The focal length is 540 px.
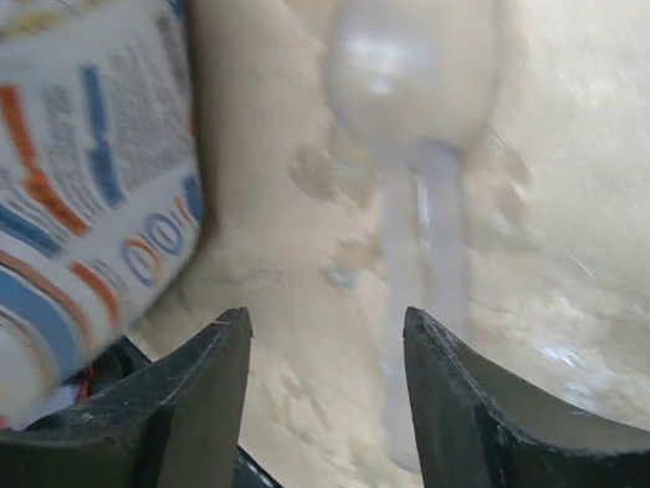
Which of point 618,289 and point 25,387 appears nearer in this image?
point 618,289

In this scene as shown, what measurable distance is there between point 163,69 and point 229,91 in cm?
4.1

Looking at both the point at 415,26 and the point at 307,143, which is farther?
the point at 307,143

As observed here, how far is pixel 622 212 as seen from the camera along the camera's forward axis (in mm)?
160

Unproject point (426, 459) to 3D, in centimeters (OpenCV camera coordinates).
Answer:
(2.1, 4.5, 11.1)

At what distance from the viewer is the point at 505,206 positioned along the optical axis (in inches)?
7.39

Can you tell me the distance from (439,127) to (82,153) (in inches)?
6.14

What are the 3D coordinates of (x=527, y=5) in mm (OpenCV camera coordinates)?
(65, -77, 174)

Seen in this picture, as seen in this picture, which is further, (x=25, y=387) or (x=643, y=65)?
(x=25, y=387)

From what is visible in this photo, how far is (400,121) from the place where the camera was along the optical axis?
0.710ft

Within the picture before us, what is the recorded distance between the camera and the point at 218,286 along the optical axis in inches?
13.18

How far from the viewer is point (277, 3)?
0.864 feet

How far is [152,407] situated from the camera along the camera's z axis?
0.08 m

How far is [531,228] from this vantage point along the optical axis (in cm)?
18.2

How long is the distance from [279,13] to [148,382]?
0.716ft

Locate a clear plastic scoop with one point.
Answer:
[414, 74]

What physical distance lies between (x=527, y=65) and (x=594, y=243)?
0.06m

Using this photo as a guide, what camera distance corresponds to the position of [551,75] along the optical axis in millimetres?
171
